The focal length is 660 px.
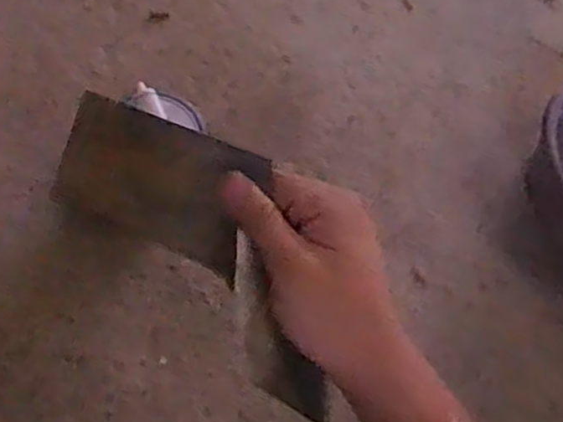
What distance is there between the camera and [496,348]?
3.764ft

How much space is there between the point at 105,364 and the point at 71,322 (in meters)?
0.08

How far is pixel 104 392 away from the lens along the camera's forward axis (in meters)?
0.96

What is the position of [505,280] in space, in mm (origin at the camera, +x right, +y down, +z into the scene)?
(335, 103, 1193)

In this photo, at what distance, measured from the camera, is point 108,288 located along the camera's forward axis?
3.277ft

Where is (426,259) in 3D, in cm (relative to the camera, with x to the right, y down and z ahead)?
(21.9, 7.4, 119.3)

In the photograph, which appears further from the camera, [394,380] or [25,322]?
[25,322]

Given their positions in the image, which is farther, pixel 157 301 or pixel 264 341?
pixel 157 301

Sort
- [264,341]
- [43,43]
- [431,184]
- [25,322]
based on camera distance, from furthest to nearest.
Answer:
[431,184] > [43,43] > [25,322] > [264,341]

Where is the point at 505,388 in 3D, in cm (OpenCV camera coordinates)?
(30.6, 25.1, 112.1)

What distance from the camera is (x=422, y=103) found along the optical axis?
4.263 feet

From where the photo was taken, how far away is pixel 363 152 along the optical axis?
1.24 metres

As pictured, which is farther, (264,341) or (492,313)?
(492,313)

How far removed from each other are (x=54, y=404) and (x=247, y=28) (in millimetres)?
735

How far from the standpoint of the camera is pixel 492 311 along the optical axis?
3.841 ft

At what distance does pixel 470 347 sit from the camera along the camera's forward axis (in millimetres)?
1150

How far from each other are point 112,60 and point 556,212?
772 mm

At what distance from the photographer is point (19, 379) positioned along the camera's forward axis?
931mm

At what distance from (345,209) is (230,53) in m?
0.89

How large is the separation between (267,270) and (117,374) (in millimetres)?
676

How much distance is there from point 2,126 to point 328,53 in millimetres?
621

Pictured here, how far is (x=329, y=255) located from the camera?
0.38 meters

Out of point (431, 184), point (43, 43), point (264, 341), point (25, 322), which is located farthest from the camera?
point (431, 184)
